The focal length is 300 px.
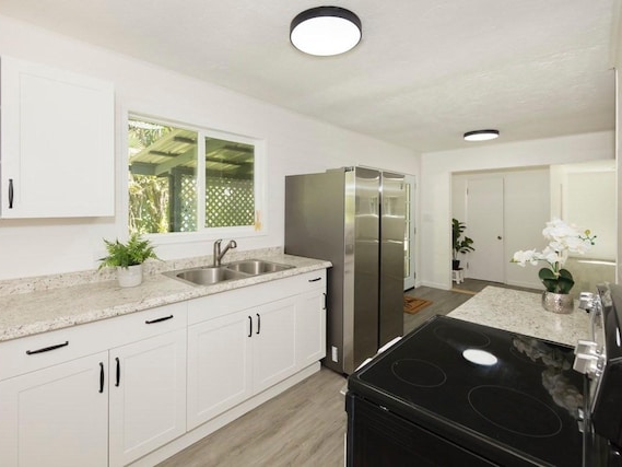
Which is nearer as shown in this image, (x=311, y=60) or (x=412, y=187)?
(x=311, y=60)

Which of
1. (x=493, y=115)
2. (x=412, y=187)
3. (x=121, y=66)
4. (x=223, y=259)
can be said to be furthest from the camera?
(x=412, y=187)

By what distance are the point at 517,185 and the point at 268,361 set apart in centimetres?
562

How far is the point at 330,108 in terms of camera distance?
3.15 metres

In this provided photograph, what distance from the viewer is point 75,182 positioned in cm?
165

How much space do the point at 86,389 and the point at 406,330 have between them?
3047 millimetres

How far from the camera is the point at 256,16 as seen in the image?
1.66 metres

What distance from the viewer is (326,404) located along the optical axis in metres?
2.26

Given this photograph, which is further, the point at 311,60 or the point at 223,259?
the point at 223,259

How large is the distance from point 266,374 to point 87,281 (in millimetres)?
1346

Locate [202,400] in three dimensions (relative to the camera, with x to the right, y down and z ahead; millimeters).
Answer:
(-664, 1022, 1835)

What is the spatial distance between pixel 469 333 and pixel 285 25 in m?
1.83

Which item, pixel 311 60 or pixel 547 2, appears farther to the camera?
pixel 311 60

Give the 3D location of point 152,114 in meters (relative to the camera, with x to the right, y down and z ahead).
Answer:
(-1.18, -0.88, 2.21)

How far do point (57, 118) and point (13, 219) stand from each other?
2.05 ft

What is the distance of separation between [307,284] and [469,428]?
185 cm

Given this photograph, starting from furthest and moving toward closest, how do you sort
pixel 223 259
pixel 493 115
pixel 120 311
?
pixel 493 115 → pixel 223 259 → pixel 120 311

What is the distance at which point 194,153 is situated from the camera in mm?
2584

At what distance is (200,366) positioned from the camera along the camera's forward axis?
71.5 inches

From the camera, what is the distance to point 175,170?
247cm

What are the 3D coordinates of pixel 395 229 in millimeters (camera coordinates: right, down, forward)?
(806, -42, 2981)

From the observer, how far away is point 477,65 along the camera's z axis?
2.27 metres

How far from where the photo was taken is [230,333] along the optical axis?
1968 millimetres
